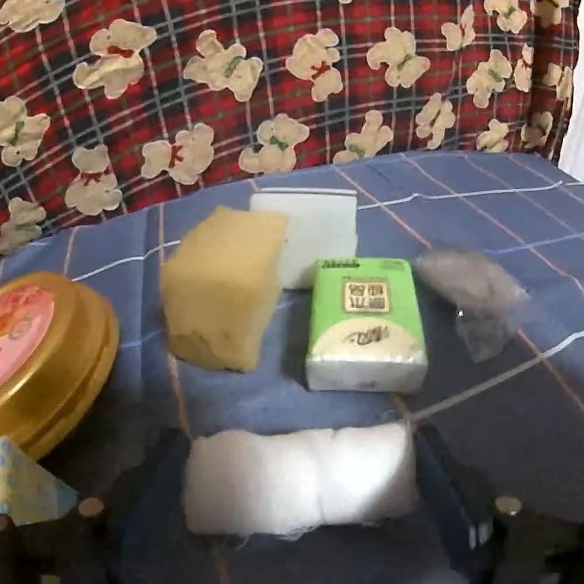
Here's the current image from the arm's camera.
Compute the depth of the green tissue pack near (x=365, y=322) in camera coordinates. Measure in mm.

~150 millimeters.

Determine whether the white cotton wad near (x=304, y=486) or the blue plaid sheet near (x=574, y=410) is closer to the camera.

The white cotton wad.

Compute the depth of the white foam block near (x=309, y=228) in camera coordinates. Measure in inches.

~7.1 inches.

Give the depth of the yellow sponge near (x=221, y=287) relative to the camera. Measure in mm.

~134 millimeters.

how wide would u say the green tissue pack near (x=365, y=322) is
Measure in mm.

~49 millimeters.

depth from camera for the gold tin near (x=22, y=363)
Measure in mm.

~112 millimeters.

